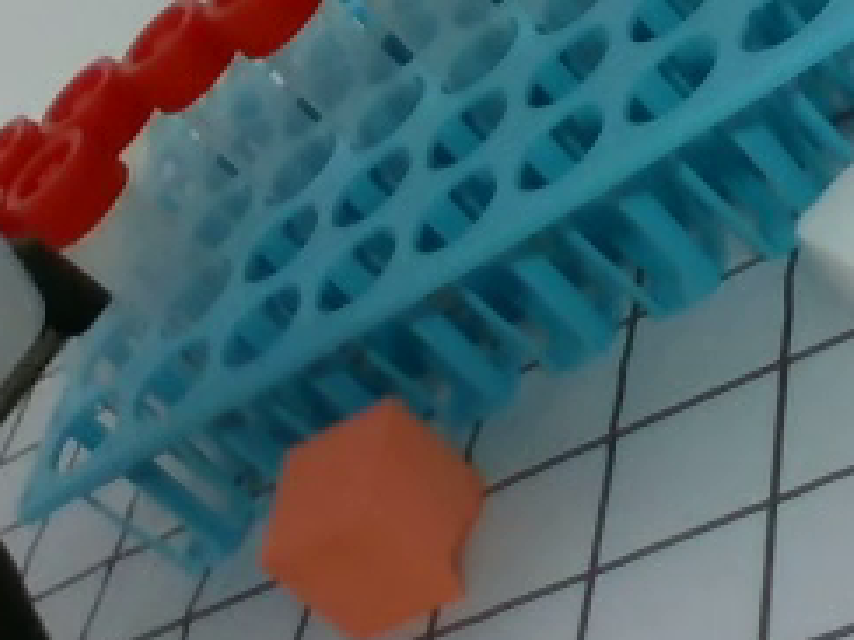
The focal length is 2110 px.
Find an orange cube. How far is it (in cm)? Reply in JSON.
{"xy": [372, 515], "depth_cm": 44.1}
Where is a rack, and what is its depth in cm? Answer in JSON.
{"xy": [558, 159], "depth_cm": 46.9}
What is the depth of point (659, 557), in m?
0.421
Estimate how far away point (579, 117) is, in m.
0.468
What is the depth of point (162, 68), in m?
0.533
